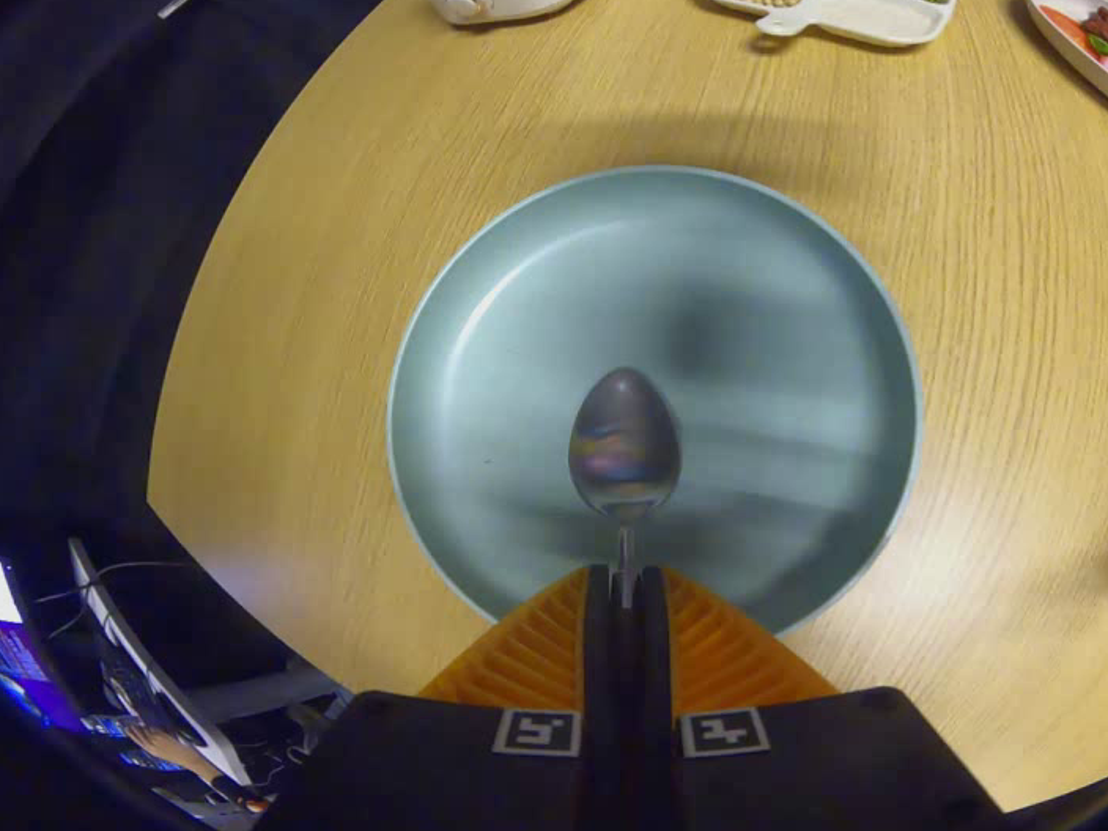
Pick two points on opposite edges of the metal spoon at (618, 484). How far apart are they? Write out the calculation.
Real size ≈ 3.1 cm
Edges: (568, 465), (664, 501)
Apparent size = √((664 - 568)² + (501 - 465)²) = 103 px
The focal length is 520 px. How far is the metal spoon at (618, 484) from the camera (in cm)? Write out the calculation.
Distance = focal length × real size / apparent size = 520 × 3.1 / 103 = 15.7 cm
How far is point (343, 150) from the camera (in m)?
0.305
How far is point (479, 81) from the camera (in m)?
0.283
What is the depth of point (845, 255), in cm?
16.6
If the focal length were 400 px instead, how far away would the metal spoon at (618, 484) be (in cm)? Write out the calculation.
Distance = focal length × real size / apparent size = 400 × 3.1 / 103 = 12.0 cm
